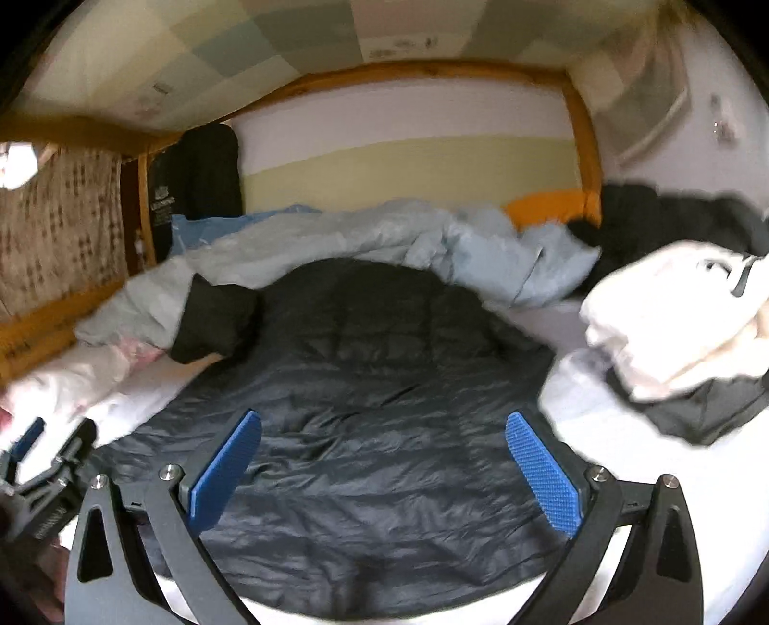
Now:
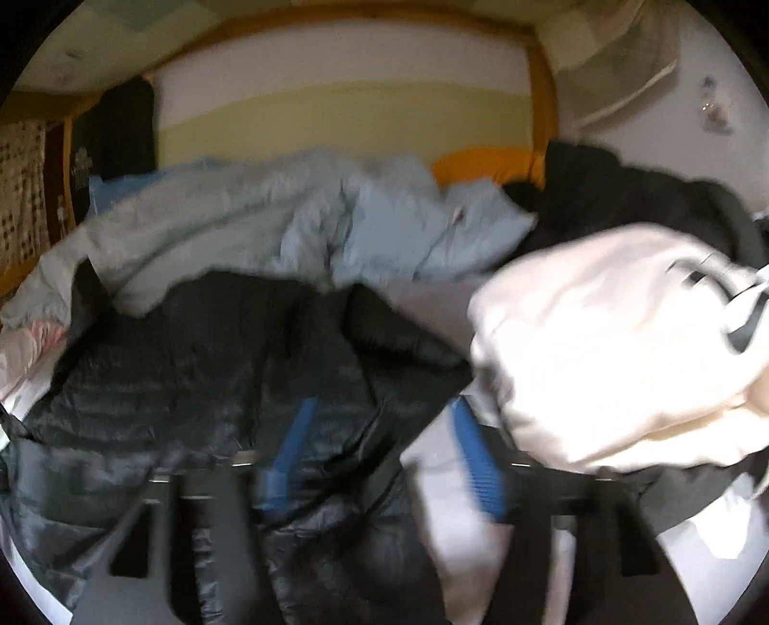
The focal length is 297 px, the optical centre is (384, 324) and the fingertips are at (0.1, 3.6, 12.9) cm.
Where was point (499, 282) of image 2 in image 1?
[597, 290]
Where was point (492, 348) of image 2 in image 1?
[609, 327]
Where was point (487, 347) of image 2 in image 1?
[604, 328]
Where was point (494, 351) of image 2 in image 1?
[611, 328]
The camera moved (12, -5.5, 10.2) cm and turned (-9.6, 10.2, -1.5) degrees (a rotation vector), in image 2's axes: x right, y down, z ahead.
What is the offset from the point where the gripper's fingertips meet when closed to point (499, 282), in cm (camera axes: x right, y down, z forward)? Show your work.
In image 1: (597, 290)
Lens distortion: too large to triangulate
Estimated depth ~ 21.9 cm
Right of the camera ~ 9.0 cm
Down from the camera ~ -3.3 cm
From the fingertips = (right, down, depth) - fingertips = (9.0, -3.3, 21.9) - (0.1, 3.6, 12.9) = (8.9, -6.9, 9.0) cm
Between the fingers? no
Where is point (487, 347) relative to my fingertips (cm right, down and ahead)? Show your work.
In image 1: (604, 328)
Lens distortion: large, but it mostly cancels out here
Without the rotation = (604, 328) rotated by (9.6, -10.2, 1.5) degrees = (533, 285)
Shift in y = 285 - 347 = -62 px
Pixels from centre = 285 - 324 = -39 px
Depth = (focal length * move down - pixels from centre * move ahead) / shift = (297 * (-5.5) - (-39) * 10.2) / (-62) = (-1633.5 - (-397.8)) / (-62) = -1235.7 / (-62) = 19.9 cm
Right of the camera ~ 7.2 cm
Down from the camera ~ 1.6 cm
From the fingertips = (right, down, depth) - fingertips = (7.2, 1.6, 19.9) - (0.1, 3.6, 12.9) = (7.1, -2.0, 7.0) cm
Between the fingers? no
